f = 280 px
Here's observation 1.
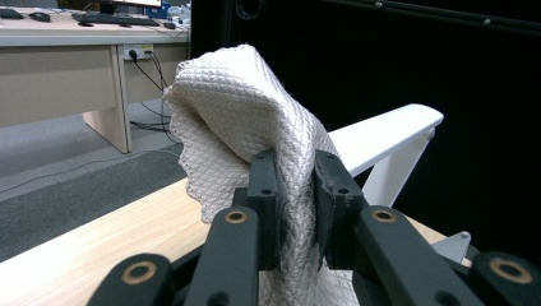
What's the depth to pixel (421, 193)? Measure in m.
1.23
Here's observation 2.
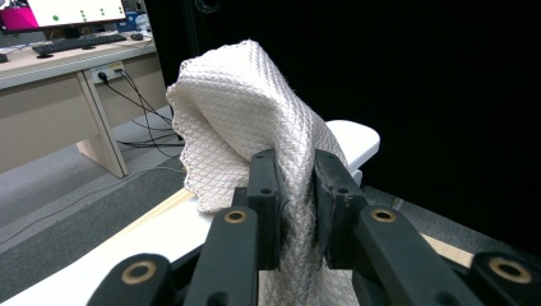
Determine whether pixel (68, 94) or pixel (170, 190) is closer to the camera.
pixel (68, 94)
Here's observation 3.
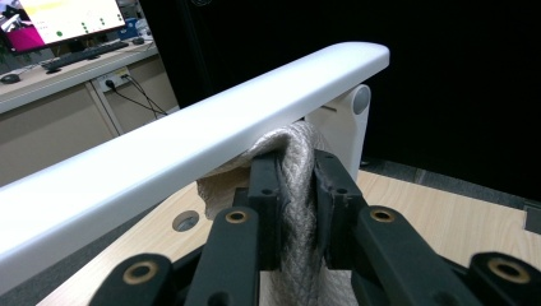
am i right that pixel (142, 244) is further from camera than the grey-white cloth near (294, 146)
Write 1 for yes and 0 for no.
1
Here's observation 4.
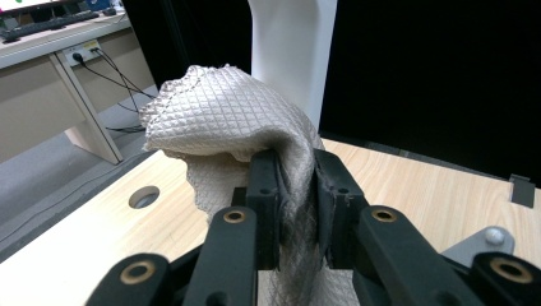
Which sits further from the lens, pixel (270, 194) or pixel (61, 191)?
pixel (61, 191)
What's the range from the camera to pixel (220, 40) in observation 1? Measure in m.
1.49
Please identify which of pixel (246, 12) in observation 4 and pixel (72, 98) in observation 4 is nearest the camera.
pixel (246, 12) in observation 4
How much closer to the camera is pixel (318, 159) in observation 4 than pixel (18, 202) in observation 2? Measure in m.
1.44
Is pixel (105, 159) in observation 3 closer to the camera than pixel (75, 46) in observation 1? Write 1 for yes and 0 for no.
1
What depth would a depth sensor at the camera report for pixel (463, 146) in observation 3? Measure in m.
1.02
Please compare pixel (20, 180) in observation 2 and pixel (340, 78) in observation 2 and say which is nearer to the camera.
pixel (340, 78) in observation 2
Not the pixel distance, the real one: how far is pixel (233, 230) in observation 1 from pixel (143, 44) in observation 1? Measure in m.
1.71
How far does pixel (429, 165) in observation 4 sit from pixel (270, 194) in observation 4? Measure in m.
0.41
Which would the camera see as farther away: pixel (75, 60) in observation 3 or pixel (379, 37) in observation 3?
pixel (75, 60) in observation 3
